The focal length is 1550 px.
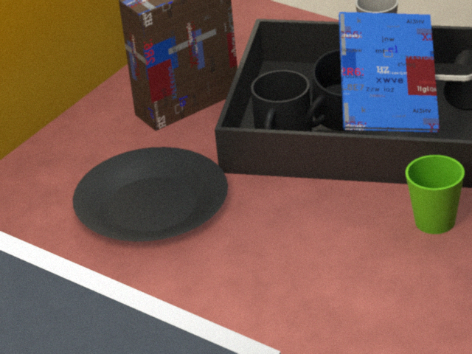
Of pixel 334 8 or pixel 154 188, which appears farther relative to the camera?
pixel 334 8

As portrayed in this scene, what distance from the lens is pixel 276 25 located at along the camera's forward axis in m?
2.385

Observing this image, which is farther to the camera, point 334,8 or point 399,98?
point 334,8

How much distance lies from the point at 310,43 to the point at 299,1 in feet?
5.064

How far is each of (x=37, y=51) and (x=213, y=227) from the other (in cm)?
51.2

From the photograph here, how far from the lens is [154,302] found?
54.42 inches

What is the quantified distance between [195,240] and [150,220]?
0.075 metres

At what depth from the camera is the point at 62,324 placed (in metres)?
1.467

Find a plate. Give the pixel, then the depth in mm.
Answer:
(150, 194), 2170 mm

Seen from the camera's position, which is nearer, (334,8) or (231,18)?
(231,18)

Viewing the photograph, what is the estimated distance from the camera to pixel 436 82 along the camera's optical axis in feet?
7.681

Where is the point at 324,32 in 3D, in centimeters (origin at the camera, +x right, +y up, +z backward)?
(13.5, 22.1, -237.5)

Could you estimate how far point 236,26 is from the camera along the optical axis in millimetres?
2526

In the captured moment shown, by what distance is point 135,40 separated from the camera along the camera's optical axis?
223.0 centimetres

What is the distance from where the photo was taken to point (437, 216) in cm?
203.1

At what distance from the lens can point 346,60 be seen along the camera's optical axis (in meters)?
2.202

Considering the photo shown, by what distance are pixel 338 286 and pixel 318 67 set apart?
0.391 metres

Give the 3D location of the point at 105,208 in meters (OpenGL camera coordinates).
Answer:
(-0.181, -0.043, -2.150)

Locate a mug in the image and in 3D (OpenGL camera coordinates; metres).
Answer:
(281,101), at (0.064, 0.107, -2.193)
